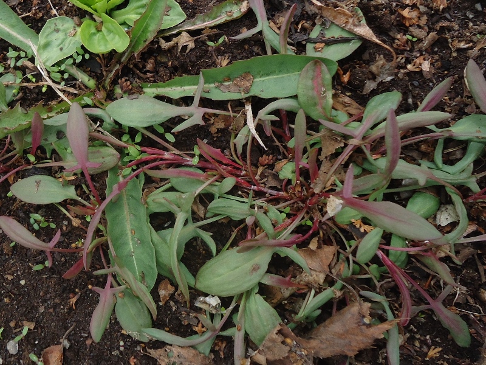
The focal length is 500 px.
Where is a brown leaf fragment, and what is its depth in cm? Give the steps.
Pixel: (345, 332)
Edges: (305, 347), (393, 321)
Apparent span = √((393 − 305)² + (347 − 321)²) = 92 px
Actual span ≈ 3.2 cm
Distance = focal length × actual span / apparent span = 500 × 3.2 / 92 = 17.4 cm
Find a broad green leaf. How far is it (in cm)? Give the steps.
Pixel: (226, 77)
Edges: (144, 92), (336, 66)
Apparent span = √((336 − 144)² + (92 − 66)²) = 194 px
Actual span ≈ 7.4 cm
Distance = focal length × actual span / apparent span = 500 × 7.4 / 194 = 19.1 cm
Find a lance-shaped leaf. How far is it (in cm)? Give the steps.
Pixel: (390, 216)
Edges: (342, 190), (442, 241)
Apparent span = √((442 − 342)² + (241 − 190)²) = 112 px
Actual span ≈ 3.5 cm
Distance = focal length × actual span / apparent span = 500 × 3.5 / 112 = 15.6 cm
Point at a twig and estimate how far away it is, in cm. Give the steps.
Pixel: (45, 73)
Edges: (28, 39), (69, 104)
Apparent span = √((69 − 28)² + (104 − 39)²) = 77 px
Actual span ≈ 3.1 cm
Distance = focal length × actual span / apparent span = 500 × 3.1 / 77 = 20.1 cm
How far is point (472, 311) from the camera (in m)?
0.19
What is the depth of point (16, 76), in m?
0.20
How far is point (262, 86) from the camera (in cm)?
19.2
